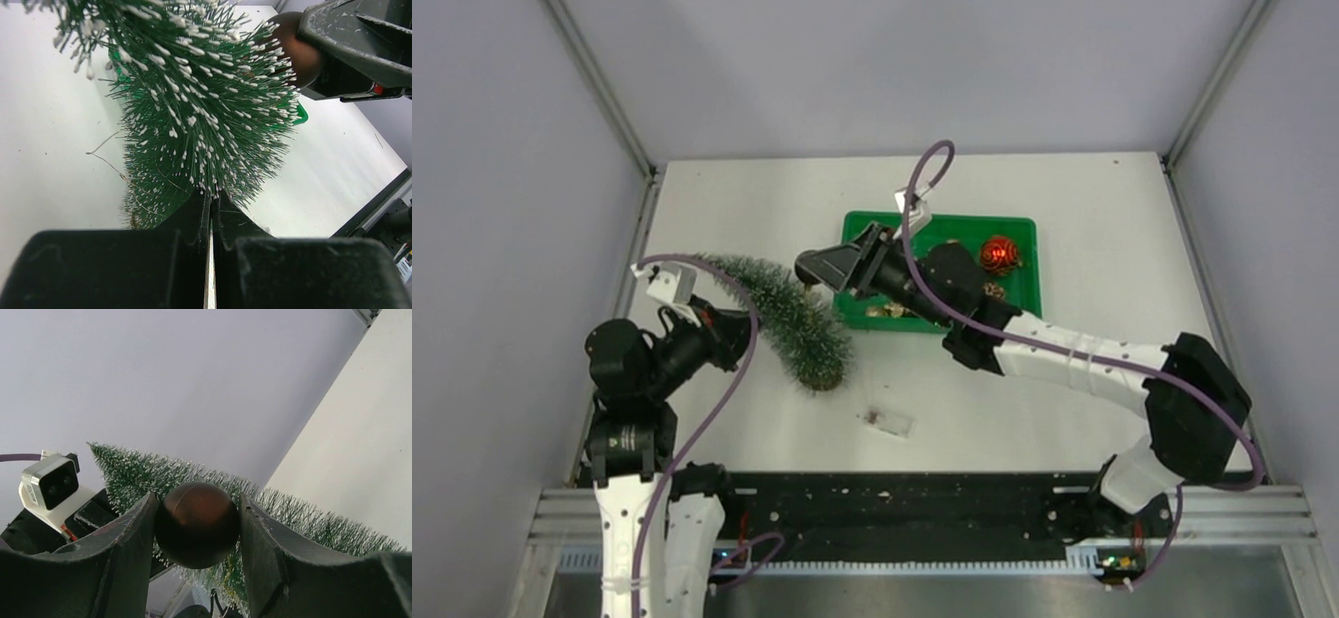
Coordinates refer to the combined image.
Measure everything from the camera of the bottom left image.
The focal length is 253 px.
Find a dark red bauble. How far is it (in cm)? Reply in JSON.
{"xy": [196, 524], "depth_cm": 12.0}
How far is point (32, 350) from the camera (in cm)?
49.7
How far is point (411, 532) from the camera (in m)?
0.33
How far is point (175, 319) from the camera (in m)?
0.54
